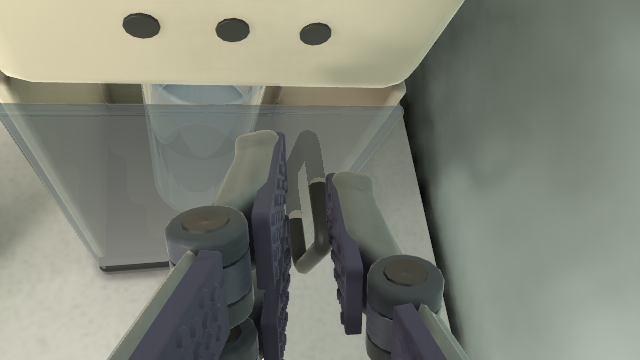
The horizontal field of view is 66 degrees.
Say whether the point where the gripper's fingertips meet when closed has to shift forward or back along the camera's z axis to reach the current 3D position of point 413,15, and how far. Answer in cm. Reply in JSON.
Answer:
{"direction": "forward", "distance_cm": 1.8}

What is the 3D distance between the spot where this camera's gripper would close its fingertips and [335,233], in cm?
1.5

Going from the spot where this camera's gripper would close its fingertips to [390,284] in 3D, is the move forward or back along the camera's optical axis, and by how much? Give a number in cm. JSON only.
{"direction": "back", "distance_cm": 3.8}

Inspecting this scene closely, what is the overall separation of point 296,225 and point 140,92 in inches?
6.86

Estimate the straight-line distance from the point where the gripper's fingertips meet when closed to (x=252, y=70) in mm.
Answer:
63

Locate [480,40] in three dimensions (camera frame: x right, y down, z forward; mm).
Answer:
(128, -111, 397)

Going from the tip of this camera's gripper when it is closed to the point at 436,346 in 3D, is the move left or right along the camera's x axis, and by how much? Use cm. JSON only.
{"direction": "right", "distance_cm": 2.2}

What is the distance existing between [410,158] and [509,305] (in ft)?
0.570

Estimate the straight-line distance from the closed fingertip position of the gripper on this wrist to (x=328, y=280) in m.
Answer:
0.300

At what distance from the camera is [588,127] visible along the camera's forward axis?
0.296 metres

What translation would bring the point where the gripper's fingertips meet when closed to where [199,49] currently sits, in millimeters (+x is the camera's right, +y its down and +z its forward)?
(-33, -53, 19)

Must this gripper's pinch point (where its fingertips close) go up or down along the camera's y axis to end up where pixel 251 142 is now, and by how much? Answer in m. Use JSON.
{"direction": "up", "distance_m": 0.023}

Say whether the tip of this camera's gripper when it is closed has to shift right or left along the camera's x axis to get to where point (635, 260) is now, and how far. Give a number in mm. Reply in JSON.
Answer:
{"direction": "right", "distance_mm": 174}

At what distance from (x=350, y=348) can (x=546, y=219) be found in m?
0.184

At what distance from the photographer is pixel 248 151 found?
0.407 ft

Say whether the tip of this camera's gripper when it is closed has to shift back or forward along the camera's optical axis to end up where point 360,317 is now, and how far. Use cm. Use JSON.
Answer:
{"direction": "back", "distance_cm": 2.6}

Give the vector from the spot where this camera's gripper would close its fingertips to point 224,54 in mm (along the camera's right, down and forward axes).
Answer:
(-27, -52, 23)

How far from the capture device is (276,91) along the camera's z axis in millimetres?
416

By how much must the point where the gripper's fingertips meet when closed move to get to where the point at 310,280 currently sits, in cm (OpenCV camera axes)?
(-0.5, 7.1, 28.8)

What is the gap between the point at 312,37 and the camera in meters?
0.152
